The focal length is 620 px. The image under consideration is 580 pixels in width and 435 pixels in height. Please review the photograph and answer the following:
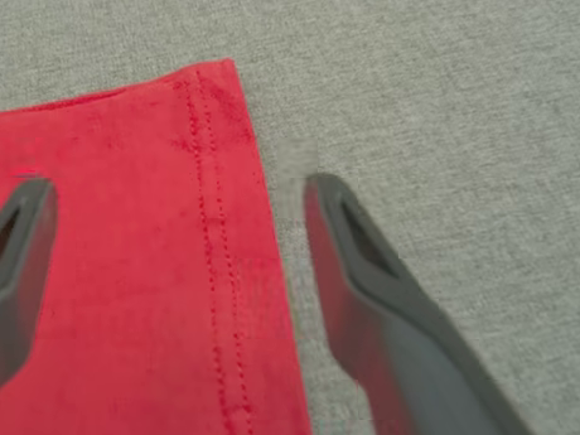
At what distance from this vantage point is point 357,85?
19.3cm

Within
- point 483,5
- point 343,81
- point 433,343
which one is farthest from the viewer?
point 483,5

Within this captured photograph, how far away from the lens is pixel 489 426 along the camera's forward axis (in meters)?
0.073

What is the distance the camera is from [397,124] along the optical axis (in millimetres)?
185

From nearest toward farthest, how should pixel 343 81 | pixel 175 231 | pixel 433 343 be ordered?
pixel 433 343 < pixel 175 231 < pixel 343 81

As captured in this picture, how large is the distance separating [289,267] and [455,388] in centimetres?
8.5

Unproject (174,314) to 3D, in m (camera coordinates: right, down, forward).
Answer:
(-0.027, 0.023, 0.149)

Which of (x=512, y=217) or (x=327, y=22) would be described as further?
(x=327, y=22)

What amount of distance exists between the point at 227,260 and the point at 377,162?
5.1cm

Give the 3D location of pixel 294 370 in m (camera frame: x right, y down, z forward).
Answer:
(0.000, 0.033, 0.145)

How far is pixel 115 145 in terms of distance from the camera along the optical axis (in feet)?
0.569

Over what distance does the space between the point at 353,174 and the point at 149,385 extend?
77 mm

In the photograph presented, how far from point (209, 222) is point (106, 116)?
4.9 centimetres

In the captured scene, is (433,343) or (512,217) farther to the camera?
(512,217)

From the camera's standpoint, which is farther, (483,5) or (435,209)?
(483,5)

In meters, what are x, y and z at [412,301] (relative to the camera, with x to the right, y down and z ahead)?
(0.015, 0.011, 0.088)

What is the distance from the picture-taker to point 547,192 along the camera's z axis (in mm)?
175

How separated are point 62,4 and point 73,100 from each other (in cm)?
5.9

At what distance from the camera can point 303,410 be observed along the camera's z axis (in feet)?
0.461

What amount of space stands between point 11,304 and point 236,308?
0.078 metres

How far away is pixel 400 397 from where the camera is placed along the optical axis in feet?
0.258

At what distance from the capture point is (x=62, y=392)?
13.9 centimetres

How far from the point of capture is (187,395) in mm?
140
